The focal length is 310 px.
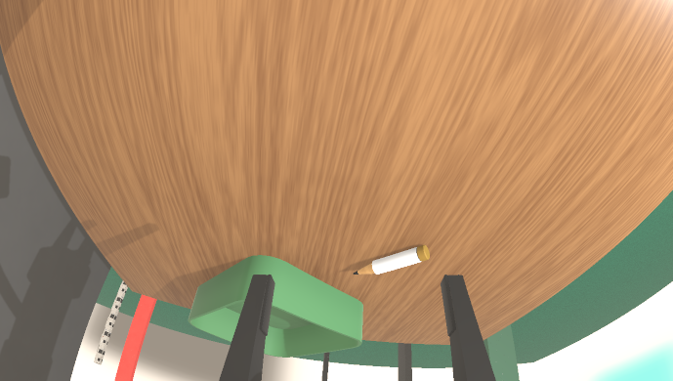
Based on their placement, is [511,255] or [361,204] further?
[511,255]

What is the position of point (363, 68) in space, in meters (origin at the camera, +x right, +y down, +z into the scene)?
(0.015, -0.072, 0.172)

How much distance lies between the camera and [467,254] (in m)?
0.30

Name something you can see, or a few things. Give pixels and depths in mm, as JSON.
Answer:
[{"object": "bin", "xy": [289, 298], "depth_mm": 315}, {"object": "marker", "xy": [396, 261], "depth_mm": 295}]

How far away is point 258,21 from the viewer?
155mm

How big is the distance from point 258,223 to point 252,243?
0.04 metres

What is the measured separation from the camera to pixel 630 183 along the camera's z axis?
201mm

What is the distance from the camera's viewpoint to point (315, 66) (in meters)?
0.17

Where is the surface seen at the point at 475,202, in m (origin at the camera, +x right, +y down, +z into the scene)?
(0.118, 0.010, 0.243)

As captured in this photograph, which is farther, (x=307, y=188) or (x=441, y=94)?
(x=307, y=188)

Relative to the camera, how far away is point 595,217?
240 mm

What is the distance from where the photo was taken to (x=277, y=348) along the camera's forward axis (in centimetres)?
48.6

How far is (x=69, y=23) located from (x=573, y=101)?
370mm

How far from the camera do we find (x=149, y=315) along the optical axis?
207.9 centimetres

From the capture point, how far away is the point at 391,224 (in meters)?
0.27

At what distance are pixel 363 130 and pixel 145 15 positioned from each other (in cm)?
16.9

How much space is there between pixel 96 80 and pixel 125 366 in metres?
2.56

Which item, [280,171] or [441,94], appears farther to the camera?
[280,171]
